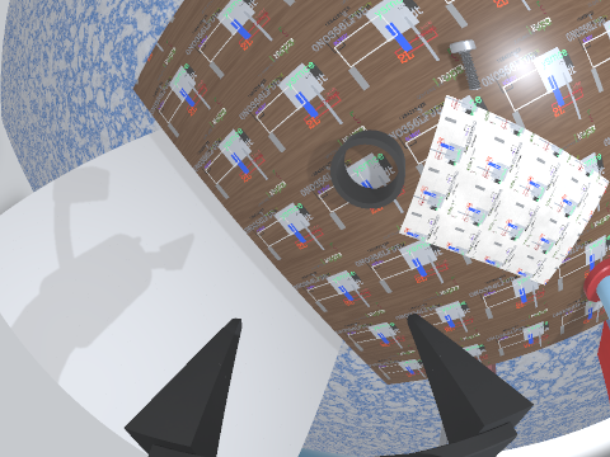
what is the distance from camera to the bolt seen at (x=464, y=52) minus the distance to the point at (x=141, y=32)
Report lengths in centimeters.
-69.9

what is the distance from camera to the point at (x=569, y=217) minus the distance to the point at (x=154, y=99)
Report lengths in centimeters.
-14.6

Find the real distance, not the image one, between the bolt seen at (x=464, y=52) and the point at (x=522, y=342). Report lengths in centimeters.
55.7

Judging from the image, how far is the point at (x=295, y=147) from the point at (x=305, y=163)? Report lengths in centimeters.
2.7

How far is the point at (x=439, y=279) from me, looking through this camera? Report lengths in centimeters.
40.5

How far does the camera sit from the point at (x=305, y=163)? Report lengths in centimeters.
38.1

